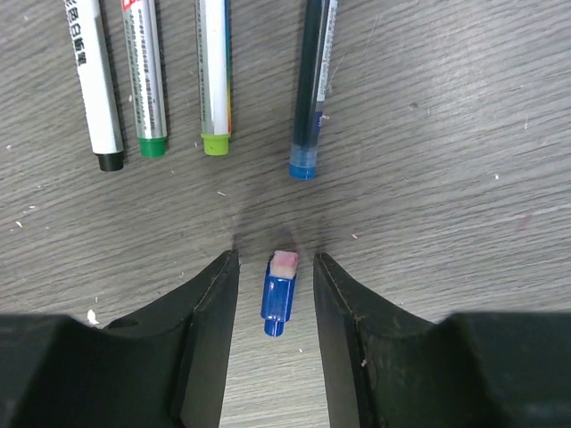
the white pen located at (84, 35) offset from the gripper tips along pointing direction ... 38 mm.
distance camera to the blue pen cap located at (278, 289) ... 144 mm.
the white pen located at (84, 35) L/R of the gripper ... Left.
